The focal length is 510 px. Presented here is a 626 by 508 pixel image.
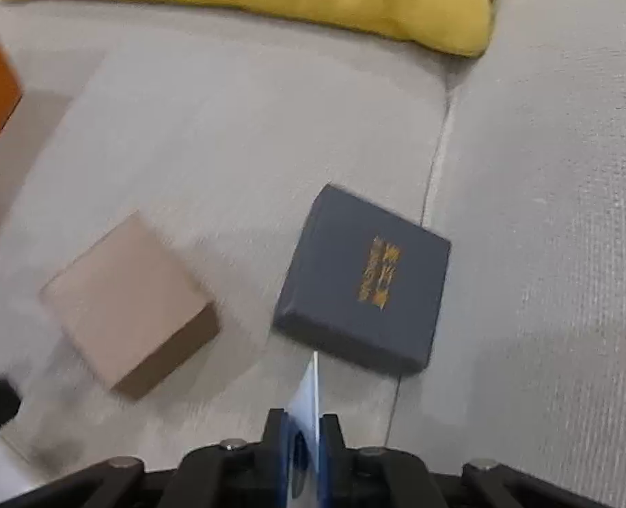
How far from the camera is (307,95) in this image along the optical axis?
1.111ft

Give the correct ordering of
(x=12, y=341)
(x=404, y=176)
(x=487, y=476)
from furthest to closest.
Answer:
(x=404, y=176) → (x=12, y=341) → (x=487, y=476)

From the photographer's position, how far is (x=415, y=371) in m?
0.244

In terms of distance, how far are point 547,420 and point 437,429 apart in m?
0.067

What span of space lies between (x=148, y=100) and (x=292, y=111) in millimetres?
100

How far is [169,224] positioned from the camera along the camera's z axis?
0.287m

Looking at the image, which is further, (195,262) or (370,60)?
(370,60)

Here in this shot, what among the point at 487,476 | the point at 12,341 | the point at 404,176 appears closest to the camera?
the point at 487,476

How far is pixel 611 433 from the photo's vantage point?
12.1 centimetres

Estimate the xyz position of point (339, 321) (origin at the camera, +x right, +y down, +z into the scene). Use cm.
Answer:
(1.1, 2.9, 22.1)

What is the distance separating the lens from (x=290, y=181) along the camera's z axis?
0.998ft

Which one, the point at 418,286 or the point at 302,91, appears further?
the point at 302,91

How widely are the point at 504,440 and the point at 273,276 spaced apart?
0.496ft

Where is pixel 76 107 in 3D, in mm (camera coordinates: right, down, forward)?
(-167, -108, 328)

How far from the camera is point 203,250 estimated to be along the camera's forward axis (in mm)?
280

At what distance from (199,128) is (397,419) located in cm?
21.4

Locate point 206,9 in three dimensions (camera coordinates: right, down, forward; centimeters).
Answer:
(-8.7, -20.2, 38.1)

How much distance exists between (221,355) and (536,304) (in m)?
0.153

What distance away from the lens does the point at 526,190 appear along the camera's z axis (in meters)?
0.212

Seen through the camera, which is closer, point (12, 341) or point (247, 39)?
point (12, 341)

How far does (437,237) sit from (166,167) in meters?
0.166

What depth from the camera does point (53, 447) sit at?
0.224 metres

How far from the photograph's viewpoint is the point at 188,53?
35.5 cm
